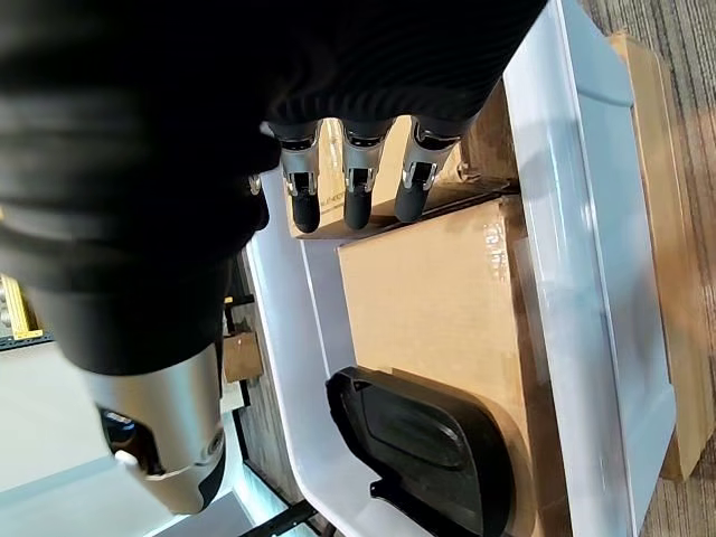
Which is at less depth: pixel (612, 262) or pixel (333, 58)?
Answer:
pixel (333, 58)
Who's farther from the camera here, pixel (578, 294) or pixel (319, 359)?
Answer:
pixel (319, 359)
Of pixel (109, 442) and pixel (712, 301), which has the smaller depth?
Answer:
pixel (109, 442)
distance camera pixel (696, 398)
Answer:
421 millimetres
Please compute the straight-line distance between pixel (578, 294) and pixel (712, 301).
Answer:
479 millimetres
